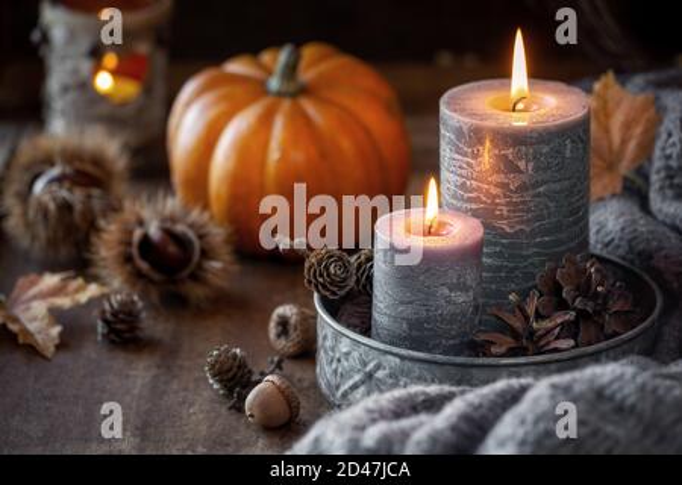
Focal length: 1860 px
Query: In this picture, how far from the camera is the orange pumpkin? Round it.
Result: 43 in
Query: The short pink candle near (426, 281) less wide than 0.9 in?
Result: nope
Query: what length is the round metal tray
Round it.
Result: 6 in
Query: Work out how far the pine cone near (526, 331) is from the round metal tray near (409, 367). Round it.
Result: 2 in
Query: The pine cone near (526, 331) is how far from the camera? Round it.
Result: 34 in
Query: What depth does the camera see the spiky chestnut husk near (164, 252) at? Round it.
Result: 40 in
Query: Guess the length of the pine cone near (526, 331). Round it.
Result: 2 in
Query: How far away from the viewer does the short pink candle near (426, 281) sit? Round it.
Result: 33 in
